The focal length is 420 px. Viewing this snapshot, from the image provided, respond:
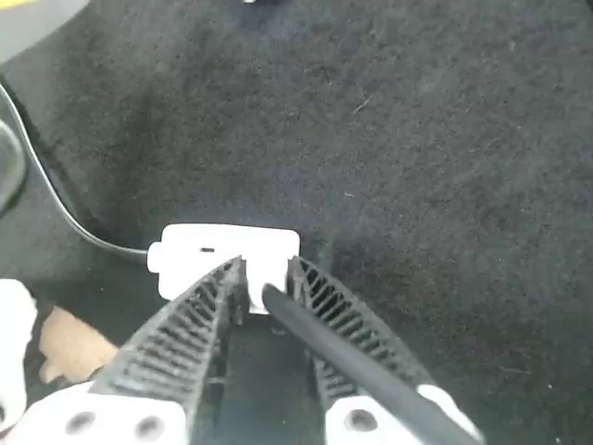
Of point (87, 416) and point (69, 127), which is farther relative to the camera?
point (69, 127)

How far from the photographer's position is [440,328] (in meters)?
0.154

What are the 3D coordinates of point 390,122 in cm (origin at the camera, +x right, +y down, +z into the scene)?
(3.2, -3.8, 15.8)

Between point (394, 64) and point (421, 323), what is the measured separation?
9.7 cm

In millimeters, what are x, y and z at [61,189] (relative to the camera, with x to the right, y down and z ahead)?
(-103, -14, 177)

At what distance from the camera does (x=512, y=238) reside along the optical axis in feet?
0.491

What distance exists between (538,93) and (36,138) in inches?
7.91

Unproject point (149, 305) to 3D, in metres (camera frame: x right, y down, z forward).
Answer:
(-0.062, 0.033, 0.168)

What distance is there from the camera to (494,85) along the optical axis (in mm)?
152

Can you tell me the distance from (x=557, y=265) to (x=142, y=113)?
0.168 metres

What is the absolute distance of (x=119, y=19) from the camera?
0.170 metres

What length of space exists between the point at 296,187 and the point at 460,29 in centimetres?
8.3

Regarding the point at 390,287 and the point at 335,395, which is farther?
the point at 390,287

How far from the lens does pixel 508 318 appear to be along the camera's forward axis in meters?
0.149

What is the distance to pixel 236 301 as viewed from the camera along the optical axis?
4.62 inches

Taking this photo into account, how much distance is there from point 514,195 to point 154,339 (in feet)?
0.418

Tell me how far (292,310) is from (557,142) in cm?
11.3

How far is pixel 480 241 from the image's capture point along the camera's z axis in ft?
0.498

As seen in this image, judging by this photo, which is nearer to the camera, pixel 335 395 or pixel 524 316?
pixel 335 395

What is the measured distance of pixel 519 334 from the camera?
0.148m

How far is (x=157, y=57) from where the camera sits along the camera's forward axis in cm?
16.9
